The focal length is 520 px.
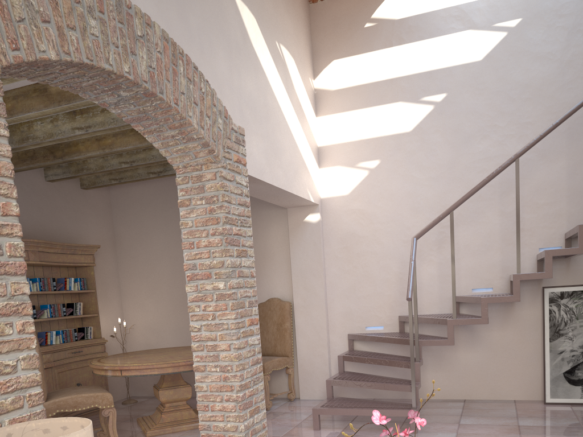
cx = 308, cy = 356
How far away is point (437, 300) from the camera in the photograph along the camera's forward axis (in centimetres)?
558

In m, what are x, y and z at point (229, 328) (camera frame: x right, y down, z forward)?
(-0.60, -0.21, 3.87)

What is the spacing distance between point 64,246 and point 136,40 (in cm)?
335

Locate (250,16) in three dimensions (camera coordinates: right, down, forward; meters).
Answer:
(-0.48, -2.78, 4.22)

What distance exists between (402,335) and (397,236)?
3.65 ft

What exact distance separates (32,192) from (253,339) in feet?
11.3

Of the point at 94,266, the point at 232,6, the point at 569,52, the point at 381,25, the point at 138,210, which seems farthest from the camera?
the point at 138,210

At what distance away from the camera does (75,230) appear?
20.4 ft

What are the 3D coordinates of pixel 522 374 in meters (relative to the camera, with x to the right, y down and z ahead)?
(2.23, 0.19, 5.40)

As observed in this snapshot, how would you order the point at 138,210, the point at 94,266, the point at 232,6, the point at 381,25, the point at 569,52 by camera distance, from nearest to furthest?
the point at 232,6 → the point at 569,52 → the point at 381,25 → the point at 94,266 → the point at 138,210

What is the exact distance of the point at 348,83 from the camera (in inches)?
220

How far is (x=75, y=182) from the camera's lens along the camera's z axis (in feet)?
20.5

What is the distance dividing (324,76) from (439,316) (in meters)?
2.93

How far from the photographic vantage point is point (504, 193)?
17.1 ft

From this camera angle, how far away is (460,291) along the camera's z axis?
216 inches

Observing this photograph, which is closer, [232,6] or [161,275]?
[232,6]

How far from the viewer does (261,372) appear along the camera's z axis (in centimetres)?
426

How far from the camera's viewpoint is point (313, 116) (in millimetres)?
5673

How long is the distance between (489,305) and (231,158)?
10.1 ft

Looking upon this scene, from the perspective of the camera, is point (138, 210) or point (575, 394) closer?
point (575, 394)

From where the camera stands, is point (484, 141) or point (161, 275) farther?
point (161, 275)

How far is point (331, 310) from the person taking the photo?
19.7 ft

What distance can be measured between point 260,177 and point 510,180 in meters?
2.58
